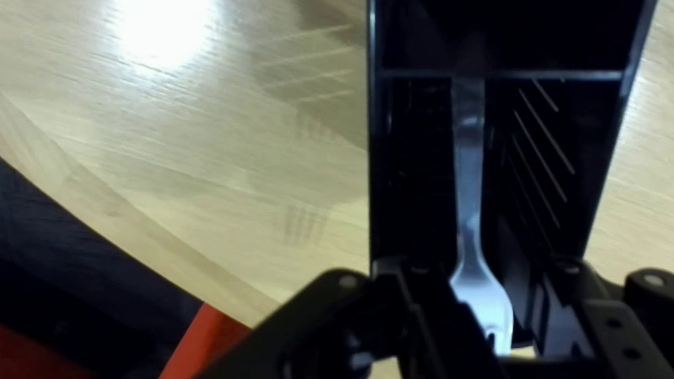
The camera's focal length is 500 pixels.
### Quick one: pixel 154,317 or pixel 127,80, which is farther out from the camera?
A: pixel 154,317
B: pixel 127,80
A

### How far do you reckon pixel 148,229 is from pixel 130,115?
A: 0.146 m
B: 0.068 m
B

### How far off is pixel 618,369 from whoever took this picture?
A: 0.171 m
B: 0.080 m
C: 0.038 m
B

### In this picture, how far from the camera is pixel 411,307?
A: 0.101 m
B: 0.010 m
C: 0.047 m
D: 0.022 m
A

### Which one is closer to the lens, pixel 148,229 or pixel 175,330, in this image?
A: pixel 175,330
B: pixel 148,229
B

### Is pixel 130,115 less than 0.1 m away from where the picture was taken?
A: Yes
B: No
B

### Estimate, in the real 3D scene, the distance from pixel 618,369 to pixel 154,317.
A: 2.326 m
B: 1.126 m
B

